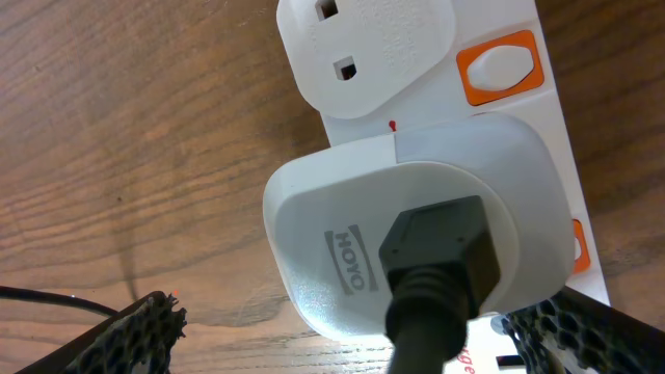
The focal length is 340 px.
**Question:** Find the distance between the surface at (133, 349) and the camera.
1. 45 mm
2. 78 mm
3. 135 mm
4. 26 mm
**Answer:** 2.

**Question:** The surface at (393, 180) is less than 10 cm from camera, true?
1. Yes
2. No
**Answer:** 1.

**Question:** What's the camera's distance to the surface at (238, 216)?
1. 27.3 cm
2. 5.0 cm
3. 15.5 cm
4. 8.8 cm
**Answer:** 3.

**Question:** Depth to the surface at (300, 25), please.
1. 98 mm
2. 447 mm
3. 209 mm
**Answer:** 1.

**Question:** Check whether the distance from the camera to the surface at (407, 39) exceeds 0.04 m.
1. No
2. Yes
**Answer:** 2.

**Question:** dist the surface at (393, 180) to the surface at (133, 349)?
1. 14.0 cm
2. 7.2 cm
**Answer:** 2.

